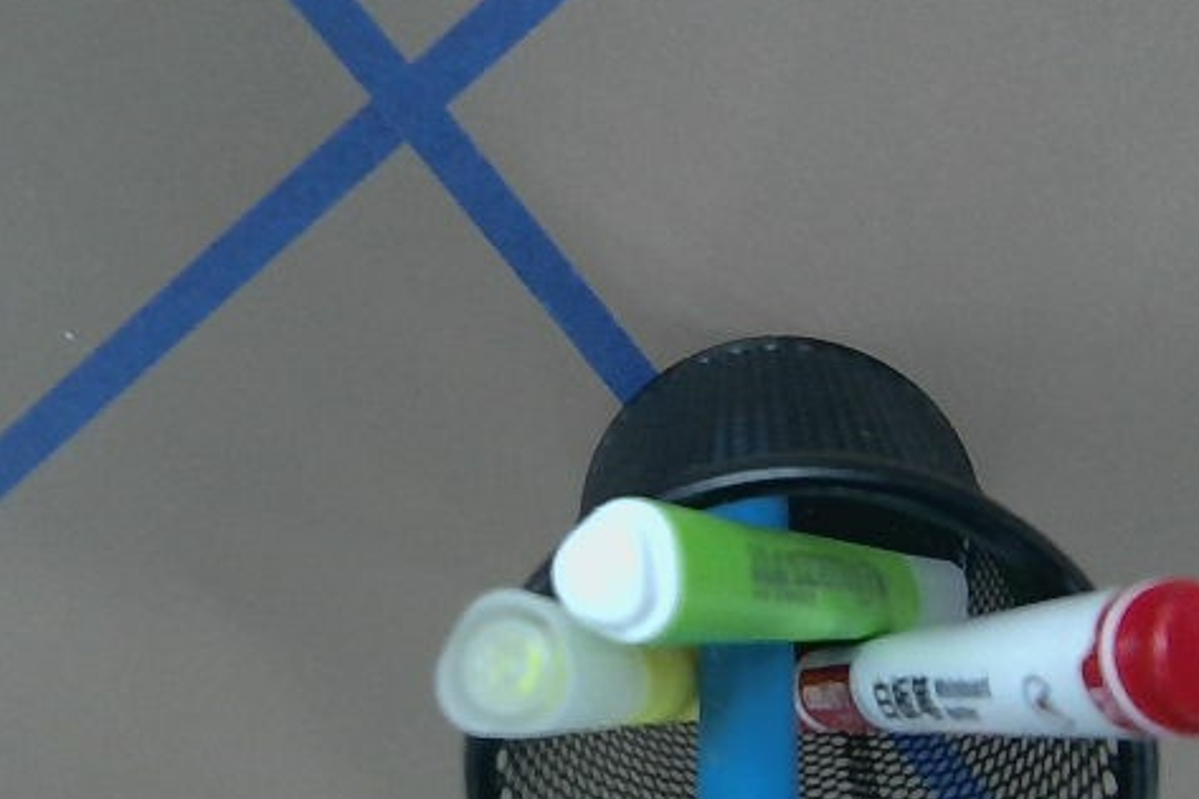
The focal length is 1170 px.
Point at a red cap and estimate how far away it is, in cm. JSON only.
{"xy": [1195, 658], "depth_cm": 10.3}
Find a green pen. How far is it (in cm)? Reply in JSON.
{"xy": [650, 569], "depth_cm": 11.9}
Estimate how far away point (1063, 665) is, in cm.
11.1
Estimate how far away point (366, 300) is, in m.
0.238
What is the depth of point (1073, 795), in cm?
18.0
